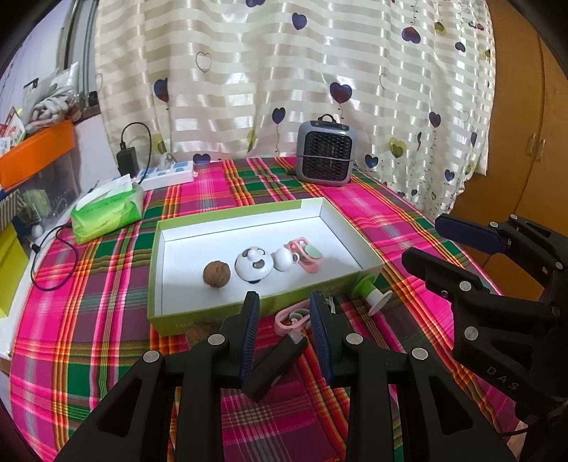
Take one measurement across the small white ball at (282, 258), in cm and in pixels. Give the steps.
Physical size ~ 2.7 cm
Edge pixels: (280, 248), (285, 271)
Size in pixels = sqrt((285 - 280)**2 + (271 - 248)**2) = 24 px
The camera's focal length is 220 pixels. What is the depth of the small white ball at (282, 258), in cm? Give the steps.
Depth = focal length * physical size / size in pixels = 220 * 2.7 / 24 = 24.8 cm
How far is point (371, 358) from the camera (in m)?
0.065
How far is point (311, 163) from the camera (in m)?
0.414
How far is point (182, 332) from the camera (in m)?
0.173
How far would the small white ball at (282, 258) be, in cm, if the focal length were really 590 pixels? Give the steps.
Depth = focal length * physical size / size in pixels = 590 * 2.7 / 24 = 66.4 cm
